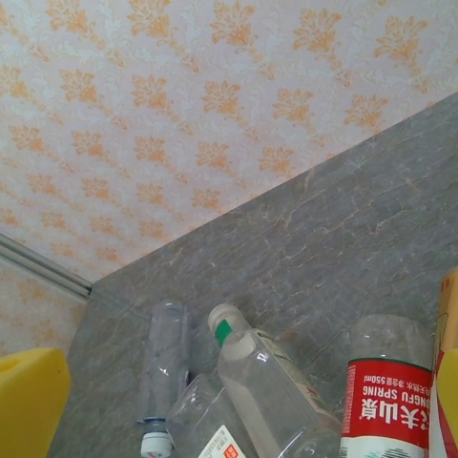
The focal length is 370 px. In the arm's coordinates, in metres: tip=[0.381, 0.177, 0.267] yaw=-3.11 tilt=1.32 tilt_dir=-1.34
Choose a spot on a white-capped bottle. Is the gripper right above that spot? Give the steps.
White-capped bottle: pixel (289, 424)
Where the gripper would land: below the picture
Offset right in the picture ≈ -0.113 m
Offset up in the picture ≈ 0.055 m
Picture right, in the arm's axes = (cos(yaw), sin(yaw)) = (cos(-3.11), sin(-3.11)) = (-1.000, -0.032)
Picture up, in the arm's axes = (-sin(yaw), cos(yaw)) = (0.032, -1.000)
Move = offset right × picture right + offset up × picture up = -0.113 × (-1.000, -0.032) + 0.055 × (0.032, -1.000) = (0.115, -0.051) m
Target = tip + move = (0.381, 0.177) + (0.115, -0.051) = (0.496, 0.126) m
Distance to move = √(0.115² + (-0.051)²) = 0.126 m
Lined up (within 0.02 m)? 0.126 ≥ 0.02, so no
